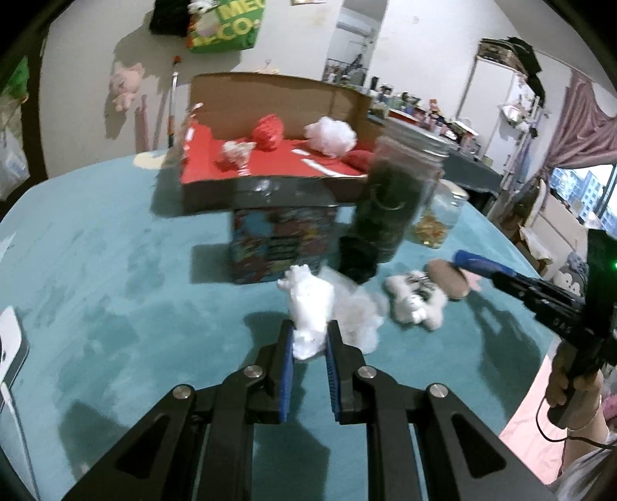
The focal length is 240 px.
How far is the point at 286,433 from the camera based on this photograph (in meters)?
0.104

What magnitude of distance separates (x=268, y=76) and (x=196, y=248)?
1.192ft

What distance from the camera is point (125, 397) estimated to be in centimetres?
8.9

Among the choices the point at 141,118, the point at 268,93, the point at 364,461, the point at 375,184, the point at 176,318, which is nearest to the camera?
the point at 364,461

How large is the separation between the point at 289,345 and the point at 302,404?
48mm

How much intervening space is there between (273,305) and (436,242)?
215 millimetres

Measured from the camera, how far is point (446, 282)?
0.203 m

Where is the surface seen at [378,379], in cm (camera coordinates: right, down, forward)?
(2.4, 3.9, 7.3)

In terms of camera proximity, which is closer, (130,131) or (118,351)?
(118,351)

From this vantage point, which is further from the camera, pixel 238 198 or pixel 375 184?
pixel 375 184

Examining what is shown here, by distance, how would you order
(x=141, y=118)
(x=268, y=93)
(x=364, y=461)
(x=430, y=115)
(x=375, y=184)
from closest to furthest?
(x=364, y=461)
(x=375, y=184)
(x=268, y=93)
(x=141, y=118)
(x=430, y=115)

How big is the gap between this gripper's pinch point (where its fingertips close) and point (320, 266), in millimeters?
66

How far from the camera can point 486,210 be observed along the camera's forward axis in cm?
144.3

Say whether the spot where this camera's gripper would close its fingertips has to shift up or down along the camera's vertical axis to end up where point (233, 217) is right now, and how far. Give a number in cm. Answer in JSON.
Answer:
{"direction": "up", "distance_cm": 6.3}

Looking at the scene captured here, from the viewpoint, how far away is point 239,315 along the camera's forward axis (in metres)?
0.151

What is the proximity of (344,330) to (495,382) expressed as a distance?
15.5cm

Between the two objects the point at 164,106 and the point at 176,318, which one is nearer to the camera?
the point at 176,318

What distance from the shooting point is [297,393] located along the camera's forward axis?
12.2cm

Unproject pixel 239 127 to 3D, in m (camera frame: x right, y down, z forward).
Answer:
(-0.133, -0.267, 0.380)

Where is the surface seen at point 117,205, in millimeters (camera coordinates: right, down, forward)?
(-226, -73, 203)

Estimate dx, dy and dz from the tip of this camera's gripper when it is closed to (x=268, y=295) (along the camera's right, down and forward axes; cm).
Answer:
(-2.9, -1.4, 3.7)

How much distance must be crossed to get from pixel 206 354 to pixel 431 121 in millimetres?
1663

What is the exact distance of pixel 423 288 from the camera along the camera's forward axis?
189 millimetres

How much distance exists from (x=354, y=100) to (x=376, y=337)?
0.488m

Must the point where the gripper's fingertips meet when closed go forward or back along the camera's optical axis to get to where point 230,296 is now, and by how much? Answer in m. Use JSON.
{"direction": "forward", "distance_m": 0.029}

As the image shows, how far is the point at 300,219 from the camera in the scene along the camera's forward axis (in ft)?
0.471

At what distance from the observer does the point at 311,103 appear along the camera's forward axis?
0.394m
